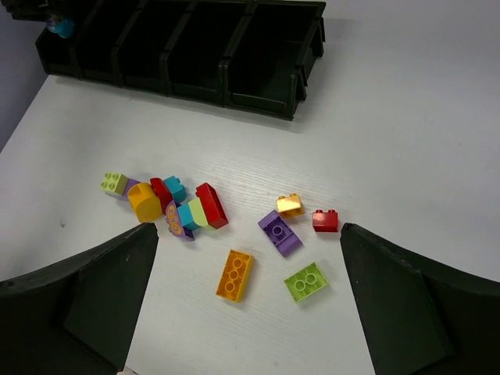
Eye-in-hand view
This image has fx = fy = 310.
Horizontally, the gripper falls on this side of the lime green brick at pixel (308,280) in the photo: left
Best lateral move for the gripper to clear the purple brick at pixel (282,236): left.
